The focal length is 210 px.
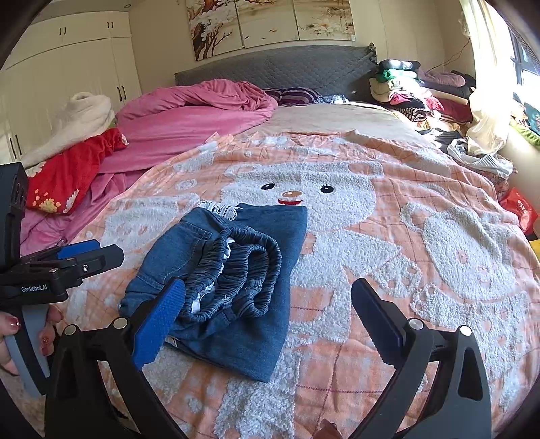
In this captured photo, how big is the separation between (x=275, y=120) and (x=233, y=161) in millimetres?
638

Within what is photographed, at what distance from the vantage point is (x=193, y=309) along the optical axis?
14.8 centimetres

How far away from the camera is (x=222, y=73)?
1.749 meters

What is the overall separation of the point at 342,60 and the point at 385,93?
1.881 ft

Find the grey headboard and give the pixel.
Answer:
(277, 71)

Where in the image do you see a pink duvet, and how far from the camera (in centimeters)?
(189,115), 70.1 centimeters

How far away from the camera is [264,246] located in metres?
0.209

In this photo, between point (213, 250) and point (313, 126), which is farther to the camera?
point (313, 126)

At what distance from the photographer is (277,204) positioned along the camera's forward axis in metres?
0.352

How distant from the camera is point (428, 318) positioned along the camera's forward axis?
0.150 m

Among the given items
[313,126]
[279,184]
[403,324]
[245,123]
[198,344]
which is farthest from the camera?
[245,123]

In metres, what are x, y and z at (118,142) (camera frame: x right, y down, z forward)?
(-0.496, -0.264, 0.518)

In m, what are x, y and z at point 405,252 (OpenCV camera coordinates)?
(0.179, 0.039, 0.225)

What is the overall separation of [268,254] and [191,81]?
2471 millimetres

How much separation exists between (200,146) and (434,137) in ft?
5.214

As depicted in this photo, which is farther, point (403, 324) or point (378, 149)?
point (378, 149)

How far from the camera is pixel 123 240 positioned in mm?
347

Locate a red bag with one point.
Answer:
(520, 209)

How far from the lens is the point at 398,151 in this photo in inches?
18.33

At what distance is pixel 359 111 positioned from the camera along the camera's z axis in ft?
3.556

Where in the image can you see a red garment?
[68, 176]
